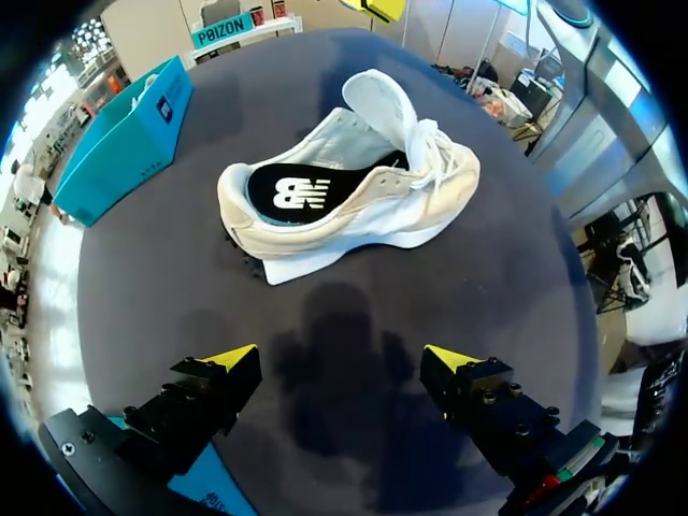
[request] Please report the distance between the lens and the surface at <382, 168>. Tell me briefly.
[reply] From where the picture was taken, the surface at <382, 168> is about 13.8 cm away.
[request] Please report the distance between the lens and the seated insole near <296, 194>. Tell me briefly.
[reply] From where the picture was taken, the seated insole near <296, 194> is about 17.3 cm away.
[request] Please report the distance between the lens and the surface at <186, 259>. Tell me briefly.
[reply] From where the picture was taken, the surface at <186, 259> is about 24.0 cm away.
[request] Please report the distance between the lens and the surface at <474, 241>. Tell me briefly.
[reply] From where the picture was taken, the surface at <474, 241> is about 24.8 cm away.
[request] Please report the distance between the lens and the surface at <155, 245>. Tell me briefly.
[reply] From where the picture was taken, the surface at <155, 245> is about 24.6 cm away.
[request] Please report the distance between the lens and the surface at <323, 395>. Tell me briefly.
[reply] From where the picture was taken, the surface at <323, 395> is about 19.9 cm away.
